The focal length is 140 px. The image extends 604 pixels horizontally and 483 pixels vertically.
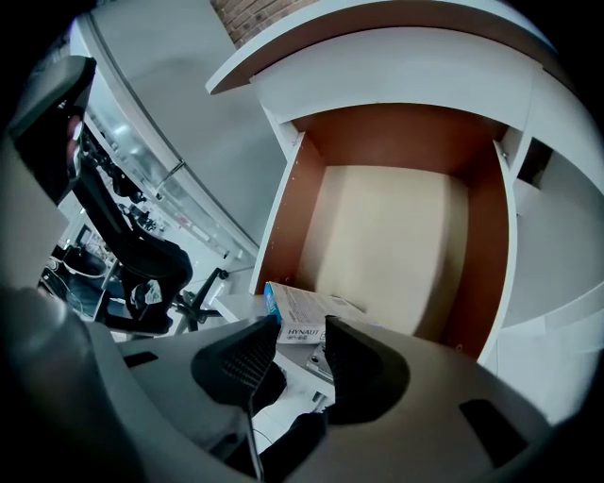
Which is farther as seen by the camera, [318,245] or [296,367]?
[318,245]

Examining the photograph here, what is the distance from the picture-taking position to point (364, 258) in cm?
22.3

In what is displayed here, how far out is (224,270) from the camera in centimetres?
85.4

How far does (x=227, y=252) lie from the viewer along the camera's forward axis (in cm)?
93.6

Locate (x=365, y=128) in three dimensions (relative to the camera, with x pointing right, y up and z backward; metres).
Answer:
(0.094, 0.177, -0.170)

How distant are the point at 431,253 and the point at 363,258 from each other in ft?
0.356

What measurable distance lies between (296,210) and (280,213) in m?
0.038

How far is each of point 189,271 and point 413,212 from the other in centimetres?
77.4

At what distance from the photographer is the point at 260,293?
20.7cm

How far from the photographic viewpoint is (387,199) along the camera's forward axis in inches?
8.56

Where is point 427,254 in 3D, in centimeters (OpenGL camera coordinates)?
(19.0, -1.3, -17.8)

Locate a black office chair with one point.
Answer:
[142, 269]

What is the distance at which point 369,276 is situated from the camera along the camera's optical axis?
214 millimetres

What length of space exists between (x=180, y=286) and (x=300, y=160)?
65.8cm

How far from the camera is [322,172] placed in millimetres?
275

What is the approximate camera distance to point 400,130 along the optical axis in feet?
0.490

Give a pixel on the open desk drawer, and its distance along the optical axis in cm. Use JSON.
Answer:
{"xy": [293, 202], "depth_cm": 22.7}

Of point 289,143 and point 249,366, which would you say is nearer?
point 249,366

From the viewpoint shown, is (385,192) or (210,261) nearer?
(385,192)
